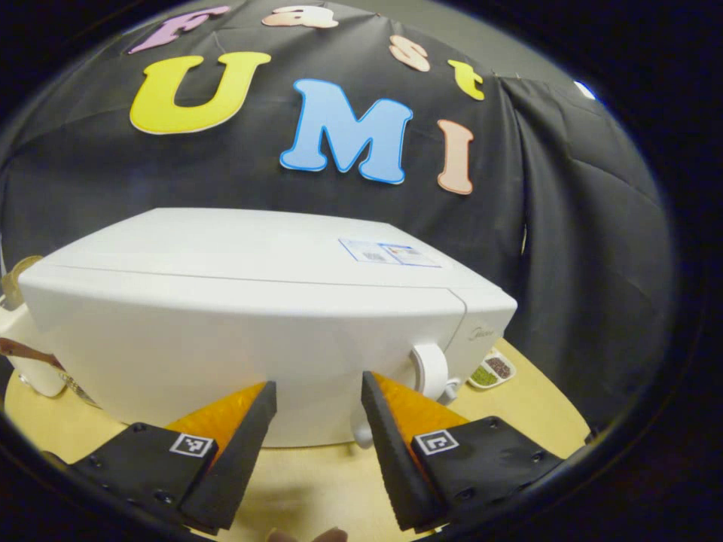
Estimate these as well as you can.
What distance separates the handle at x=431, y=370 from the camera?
I'd estimate 14.4 centimeters.
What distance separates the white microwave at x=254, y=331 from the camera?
I'd estimate 11.3 centimeters.
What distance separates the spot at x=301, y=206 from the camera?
I'd estimate 58.4 centimeters.
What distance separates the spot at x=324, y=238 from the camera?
I'd estimate 25.3 centimeters.
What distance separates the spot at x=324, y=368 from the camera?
I'd estimate 14.1 centimeters.
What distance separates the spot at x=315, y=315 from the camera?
I'd estimate 12.1 centimeters.
